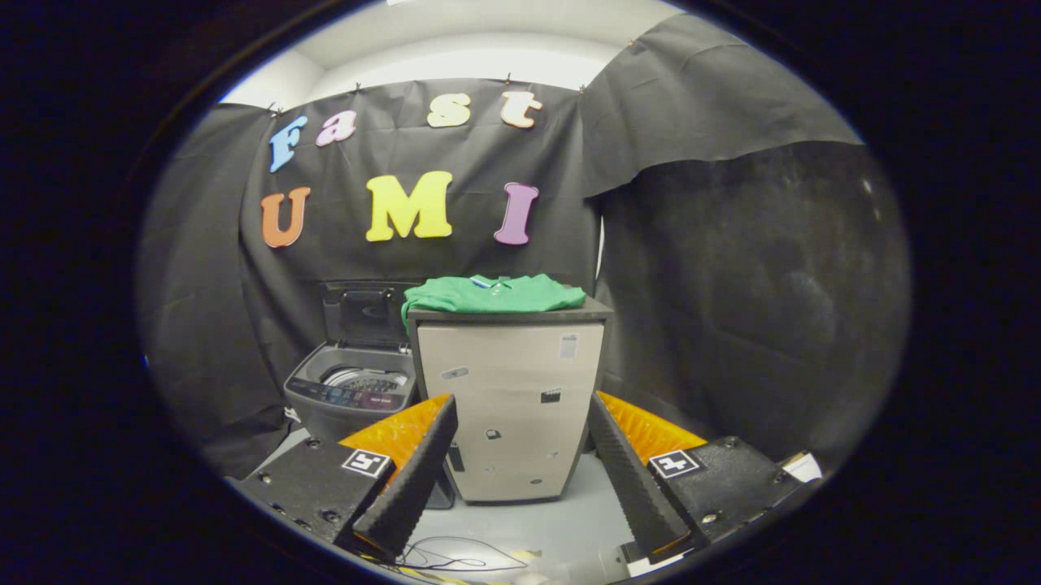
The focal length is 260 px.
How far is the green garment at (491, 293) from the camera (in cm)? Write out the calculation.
True size ≈ 33.5 cm
Edges: (404, 303), (565, 286)
Apparent size = √((565 − 404)² + (303 − 286)²) = 162 px
Distance = focal length × true size ÷ apparent size = 260 × 33.5 ÷ 162 = 53.8 cm
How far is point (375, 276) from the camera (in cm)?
95.0
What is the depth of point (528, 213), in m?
1.055
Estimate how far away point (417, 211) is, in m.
0.922
